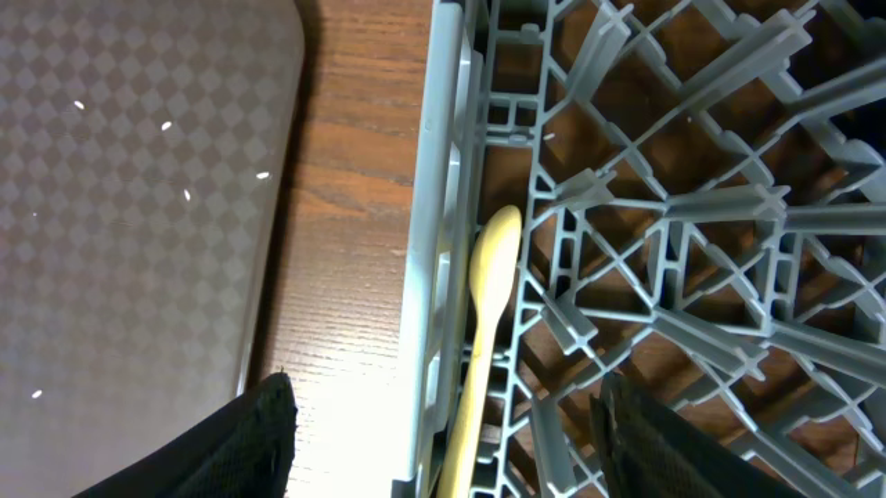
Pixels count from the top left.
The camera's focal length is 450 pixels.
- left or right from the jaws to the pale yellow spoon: right
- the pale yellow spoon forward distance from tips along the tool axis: 12 centimetres
